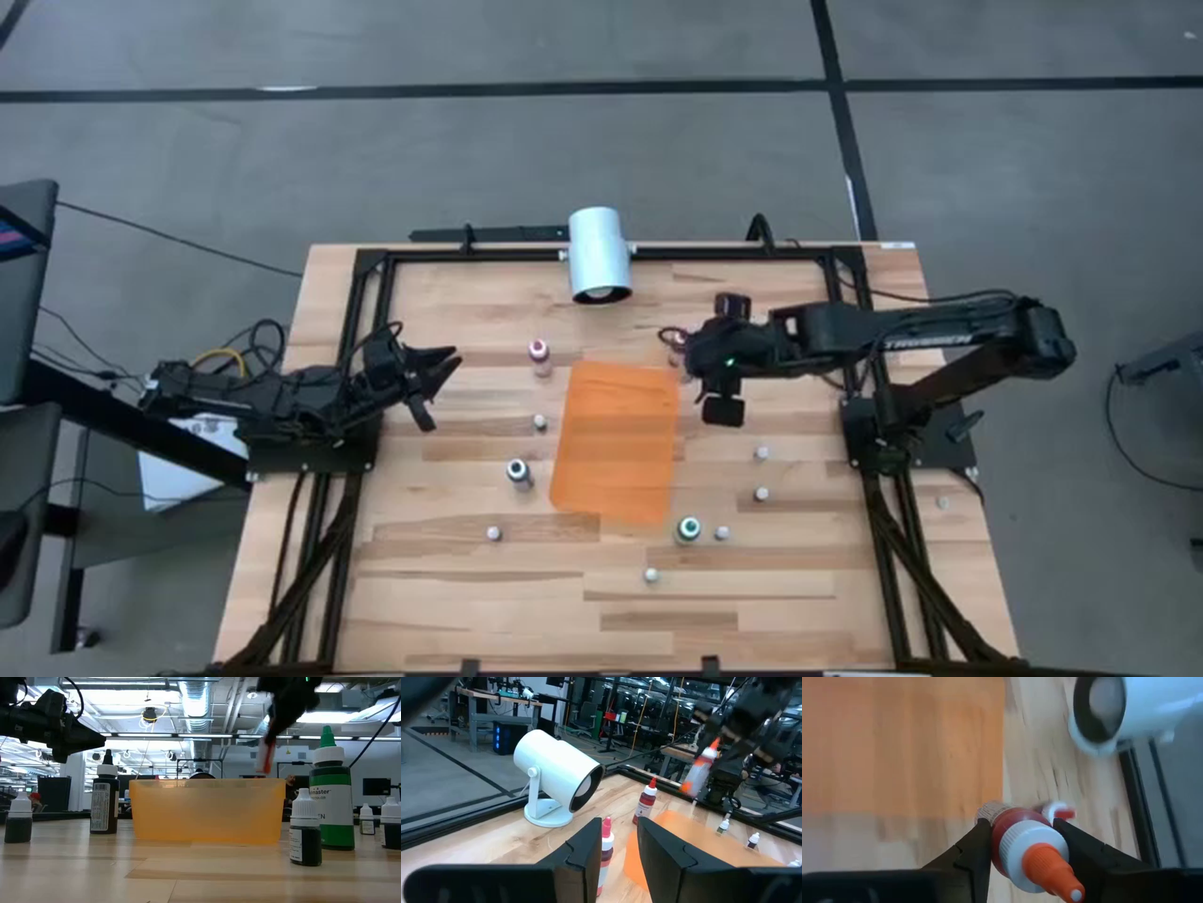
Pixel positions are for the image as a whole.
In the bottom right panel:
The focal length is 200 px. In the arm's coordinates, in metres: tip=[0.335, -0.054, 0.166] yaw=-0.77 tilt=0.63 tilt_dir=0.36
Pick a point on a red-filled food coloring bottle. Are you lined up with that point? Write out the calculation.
Red-filled food coloring bottle: pixel (1025, 843)
Going straight down, the gripper lands at: (1022, 825)
Gap right in the picture ~ -0.010 m
Gap up in the picture ~ -0.008 m
Picture right, in the arm's axes = (cos(yaw), sin(yaw)) = (cos(-0.77), sin(-0.77)) = (0.718, -0.696)
Picture up, in the arm's axes = (-sin(yaw), cos(yaw)) = (0.696, 0.718)
Move = gap right * picture right + gap up * picture up = -0.010 * (0.718, -0.696) + (-0.008) * (0.696, 0.718) = (-0.013, 0.001) m
Target = tip + move = (0.335, -0.054) + (-0.013, 0.001) = (0.322, -0.053) m
Distance to move = sqrt((-0.013)**2 + 0.001**2) = 0.013 m
Lined up (within 0.02 m)? 0.013 < 0.02, so yes
